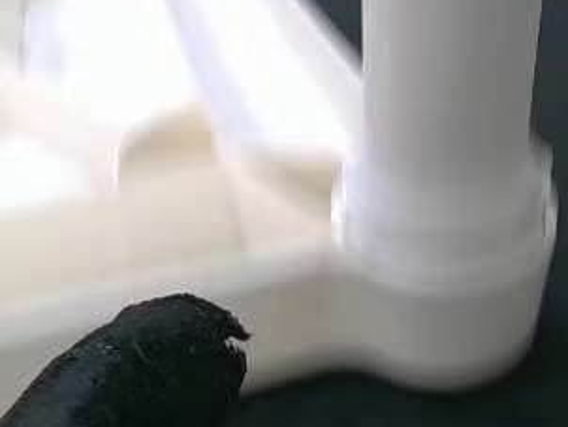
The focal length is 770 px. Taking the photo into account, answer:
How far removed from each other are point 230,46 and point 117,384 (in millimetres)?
322

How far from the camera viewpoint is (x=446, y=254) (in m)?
0.177

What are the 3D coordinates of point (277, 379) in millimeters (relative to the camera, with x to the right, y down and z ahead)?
(-1, 44, 203)

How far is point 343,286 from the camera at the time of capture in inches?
7.59

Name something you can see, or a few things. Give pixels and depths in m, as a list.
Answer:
- socket (448,271): 0.178 m

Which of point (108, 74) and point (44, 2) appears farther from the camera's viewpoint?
point (44, 2)

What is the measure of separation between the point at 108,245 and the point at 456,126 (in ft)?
0.360

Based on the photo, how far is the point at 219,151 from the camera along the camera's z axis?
0.779ft

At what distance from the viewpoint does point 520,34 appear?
152 mm

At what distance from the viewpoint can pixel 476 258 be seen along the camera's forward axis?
17.5 centimetres

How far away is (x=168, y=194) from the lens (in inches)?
8.87

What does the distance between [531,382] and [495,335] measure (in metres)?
0.021

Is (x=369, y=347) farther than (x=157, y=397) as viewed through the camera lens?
Yes

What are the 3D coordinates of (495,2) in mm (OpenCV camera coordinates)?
(41, -40, 146)

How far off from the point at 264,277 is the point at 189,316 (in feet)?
0.319

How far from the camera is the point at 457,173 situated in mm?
167

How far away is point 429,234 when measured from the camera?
176mm

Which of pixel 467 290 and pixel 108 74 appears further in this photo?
pixel 108 74
